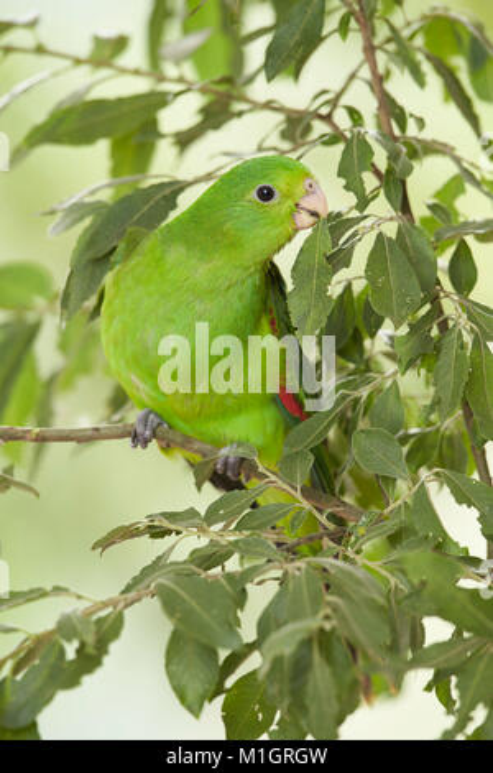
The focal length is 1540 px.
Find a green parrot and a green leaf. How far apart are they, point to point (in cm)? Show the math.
Green parrot: at (211, 295), depth ≈ 70.8 cm
Green leaf: at (92, 120), depth ≈ 69.1 cm
Gap in the image plane ≈ 9.3 cm
Depth gap = 70.8 - 69.1 = 1.7 cm
Total distance = √(gap in the image plane² + depth gap²) = √(9.3² + 1.7²) = 9.5 cm
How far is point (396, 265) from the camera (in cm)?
56.0
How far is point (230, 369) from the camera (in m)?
0.710
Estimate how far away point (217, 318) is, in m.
0.706
